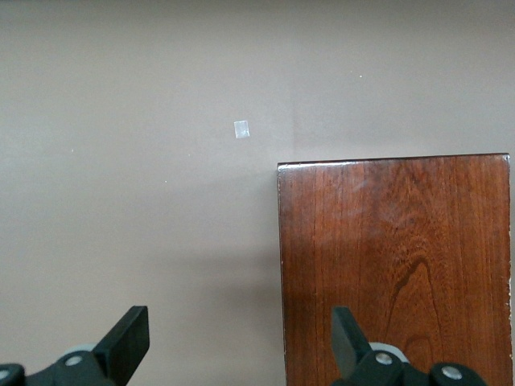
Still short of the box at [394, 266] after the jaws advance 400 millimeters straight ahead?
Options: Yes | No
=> No
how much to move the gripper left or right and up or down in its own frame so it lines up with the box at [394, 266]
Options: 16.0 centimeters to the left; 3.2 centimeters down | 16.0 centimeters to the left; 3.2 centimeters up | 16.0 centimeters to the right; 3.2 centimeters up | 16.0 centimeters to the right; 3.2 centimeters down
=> 16.0 centimeters to the right; 3.2 centimeters down
